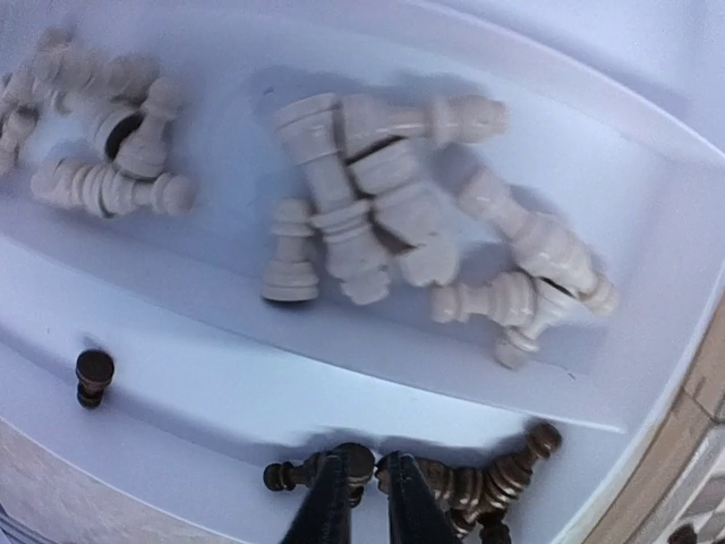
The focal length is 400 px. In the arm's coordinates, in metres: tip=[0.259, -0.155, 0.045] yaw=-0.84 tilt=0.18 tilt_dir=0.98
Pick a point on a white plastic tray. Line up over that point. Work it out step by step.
White plastic tray: at (595, 155)
Spot straight below the gripper: (372, 395)
Offset right in the image ≈ 0.067 m
Offset up in the image ≈ 0.078 m
Image right, in the arm's axes = (cos(yaw), sin(yaw)) = (cos(-0.84), sin(-0.84)) = (0.667, -0.745)
Image up, in the arm's axes = (-sin(yaw), cos(yaw)) = (0.745, 0.667)
Move = offset right * image right + offset up * image up = 0.067 * (0.667, -0.745) + 0.078 * (0.745, 0.667) = (0.103, 0.002) m
Target = tip + move = (0.259, -0.155) + (0.103, 0.002) = (0.362, -0.153) m
Distance to move = sqrt(0.103^2 + 0.002^2) = 0.103 m
Already lined up (within 0.02 m)? 0.103 >= 0.02, so no
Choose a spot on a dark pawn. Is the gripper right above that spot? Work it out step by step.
Dark pawn: at (94, 365)
Spot straight below the gripper: (372, 395)
Offset right in the image ≈ -0.107 m
Offset up in the image ≈ 0.008 m
Image right, in the arm's axes = (cos(yaw), sin(yaw)) = (cos(-0.84), sin(-0.84)) = (0.667, -0.745)
Image up, in the arm's axes = (-sin(yaw), cos(yaw)) = (0.745, 0.667)
Move = offset right * image right + offset up * image up = -0.107 * (0.667, -0.745) + 0.008 * (0.745, 0.667) = (-0.065, 0.085) m
Target = tip + move = (0.259, -0.155) + (-0.065, 0.085) = (0.194, -0.070) m
Distance to move = sqrt((-0.065)^2 + 0.085^2) = 0.107 m
Lined up (within 0.02 m)? 0.107 >= 0.02, so no
